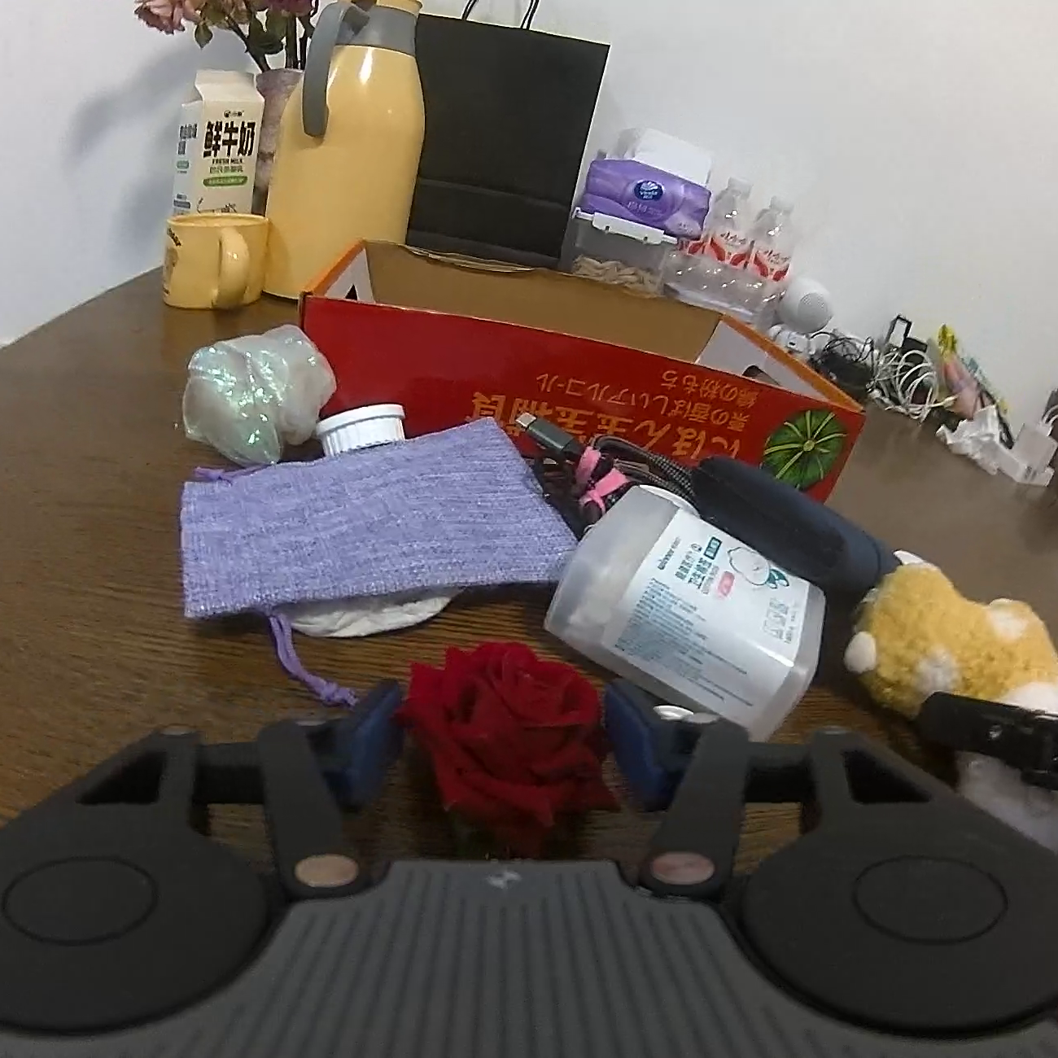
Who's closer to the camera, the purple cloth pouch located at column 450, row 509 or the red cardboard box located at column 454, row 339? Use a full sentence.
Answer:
Depth-wise, of the purple cloth pouch located at column 450, row 509 and the red cardboard box located at column 454, row 339, the nearer is the purple cloth pouch.
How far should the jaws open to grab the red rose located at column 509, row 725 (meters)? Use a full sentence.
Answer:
From the image, the width of the red rose located at column 509, row 725 is estimated at 0.041 m.
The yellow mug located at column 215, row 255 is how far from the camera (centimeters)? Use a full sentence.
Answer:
The yellow mug located at column 215, row 255 sits 41.9 cm from the camera.
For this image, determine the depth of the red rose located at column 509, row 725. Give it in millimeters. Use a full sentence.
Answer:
The estimated depth of the red rose located at column 509, row 725 from the camera is 128 mm.
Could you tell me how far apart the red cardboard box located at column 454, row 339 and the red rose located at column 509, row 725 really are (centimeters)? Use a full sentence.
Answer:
The straight-line distance between the red cardboard box located at column 454, row 339 and the red rose located at column 509, row 725 is 19.9 cm.
